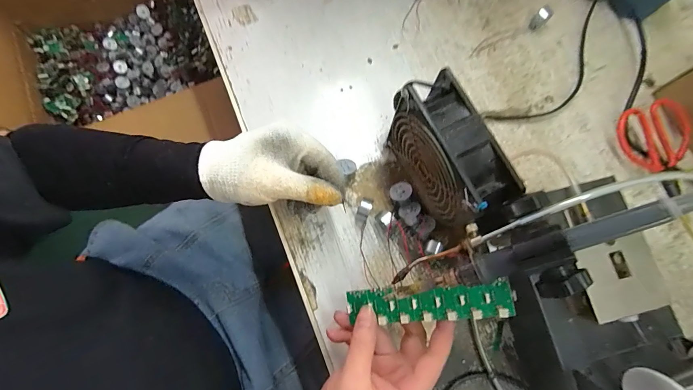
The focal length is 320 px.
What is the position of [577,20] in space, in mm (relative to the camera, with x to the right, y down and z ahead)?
(297, -224, 414)

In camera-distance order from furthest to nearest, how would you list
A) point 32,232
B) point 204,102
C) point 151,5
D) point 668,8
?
point 151,5, point 204,102, point 668,8, point 32,232

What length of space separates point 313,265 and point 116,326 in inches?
7.61

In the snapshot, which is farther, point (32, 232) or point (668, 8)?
point (668, 8)

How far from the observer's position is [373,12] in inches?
16.00

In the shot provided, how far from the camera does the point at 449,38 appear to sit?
16.05 inches

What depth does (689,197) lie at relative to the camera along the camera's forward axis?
0.171 metres

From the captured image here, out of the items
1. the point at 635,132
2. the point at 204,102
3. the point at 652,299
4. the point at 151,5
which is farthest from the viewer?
the point at 151,5

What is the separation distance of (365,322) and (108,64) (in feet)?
2.246

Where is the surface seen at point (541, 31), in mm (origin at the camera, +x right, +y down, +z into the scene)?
(248, -208, 409)

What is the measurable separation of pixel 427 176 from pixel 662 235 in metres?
0.289

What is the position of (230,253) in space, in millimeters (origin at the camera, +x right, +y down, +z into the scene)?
(-169, 86, 471)

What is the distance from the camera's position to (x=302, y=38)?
0.400m

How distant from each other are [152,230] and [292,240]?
0.235m

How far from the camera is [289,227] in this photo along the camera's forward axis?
0.349m

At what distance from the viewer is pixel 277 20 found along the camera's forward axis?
0.402 m

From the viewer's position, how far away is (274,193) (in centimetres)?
27.5

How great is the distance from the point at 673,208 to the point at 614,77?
1.041ft

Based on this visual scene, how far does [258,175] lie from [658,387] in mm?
330

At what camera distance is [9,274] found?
0.827 ft

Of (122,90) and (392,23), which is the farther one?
(122,90)

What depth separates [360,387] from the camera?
0.810 feet

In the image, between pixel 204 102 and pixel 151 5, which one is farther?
pixel 151 5
